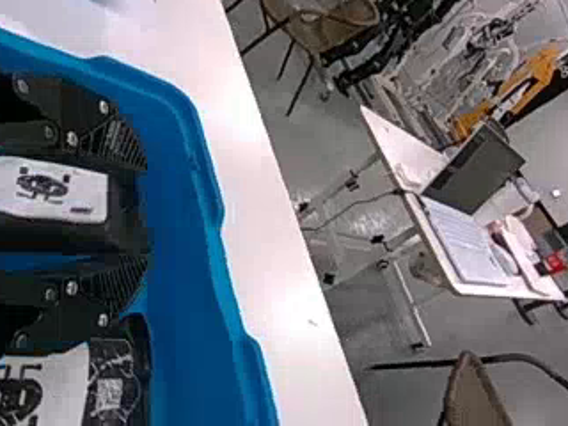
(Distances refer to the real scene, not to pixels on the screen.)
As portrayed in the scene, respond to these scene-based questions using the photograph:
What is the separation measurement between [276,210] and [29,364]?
0.305 m

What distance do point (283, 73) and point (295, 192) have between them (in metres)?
1.135

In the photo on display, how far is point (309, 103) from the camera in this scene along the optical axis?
9.383 feet

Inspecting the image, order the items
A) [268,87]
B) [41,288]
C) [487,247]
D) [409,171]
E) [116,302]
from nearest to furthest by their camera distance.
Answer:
[41,288], [116,302], [409,171], [487,247], [268,87]

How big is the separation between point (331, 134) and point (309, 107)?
249mm

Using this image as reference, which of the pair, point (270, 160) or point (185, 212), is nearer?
point (185, 212)

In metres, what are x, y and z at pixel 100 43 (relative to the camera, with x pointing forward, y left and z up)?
(0.389, 0.189, 0.175)

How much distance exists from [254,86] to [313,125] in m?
0.513

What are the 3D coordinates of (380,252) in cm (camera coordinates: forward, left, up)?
(112.1, -27.8, -11.5)

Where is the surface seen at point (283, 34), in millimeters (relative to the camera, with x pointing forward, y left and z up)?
(3229, 10, 1505)

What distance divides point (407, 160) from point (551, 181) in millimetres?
8090

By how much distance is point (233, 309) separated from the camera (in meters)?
0.238

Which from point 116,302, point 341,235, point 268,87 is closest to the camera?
point 116,302

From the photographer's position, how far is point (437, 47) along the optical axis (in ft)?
15.589

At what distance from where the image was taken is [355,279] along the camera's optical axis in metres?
1.988

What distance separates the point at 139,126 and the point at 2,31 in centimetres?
10.3

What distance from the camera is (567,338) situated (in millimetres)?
4570

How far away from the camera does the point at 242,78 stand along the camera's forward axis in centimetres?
55.9

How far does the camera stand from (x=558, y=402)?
3330 millimetres

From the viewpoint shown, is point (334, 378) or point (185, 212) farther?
point (334, 378)

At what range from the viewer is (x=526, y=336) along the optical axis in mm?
3537

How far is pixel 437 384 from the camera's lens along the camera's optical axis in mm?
1993

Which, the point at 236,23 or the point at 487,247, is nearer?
the point at 487,247
